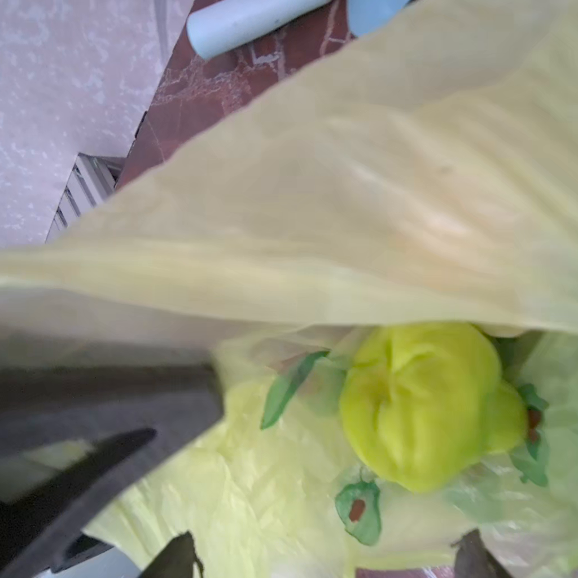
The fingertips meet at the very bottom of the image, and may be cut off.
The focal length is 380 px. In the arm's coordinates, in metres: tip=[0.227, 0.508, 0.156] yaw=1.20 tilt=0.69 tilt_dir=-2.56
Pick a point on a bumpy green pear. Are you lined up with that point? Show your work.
Bumpy green pear: at (424, 406)
Where the gripper would land, going straight down: (401, 478)
Error right in the picture ≈ 0.006 m
Error up in the picture ≈ 0.025 m
Picture right, in the arm's axes = (cos(yaw), sin(yaw)) = (cos(1.20), sin(1.20)) = (0.362, 0.932)
Picture up, in the arm's axes = (-sin(yaw), cos(yaw)) = (-0.932, 0.362)
Move = error right × picture right + error up × picture up = 0.006 × (0.362, 0.932) + 0.025 × (-0.932, 0.362) = (-0.021, 0.015) m
Target = tip + move = (0.227, 0.508) + (-0.021, 0.015) = (0.206, 0.523) m
Distance to move = √((-0.021)² + 0.015²) = 0.026 m
Lined up (within 0.02 m)? 0.026 ≥ 0.02, so no
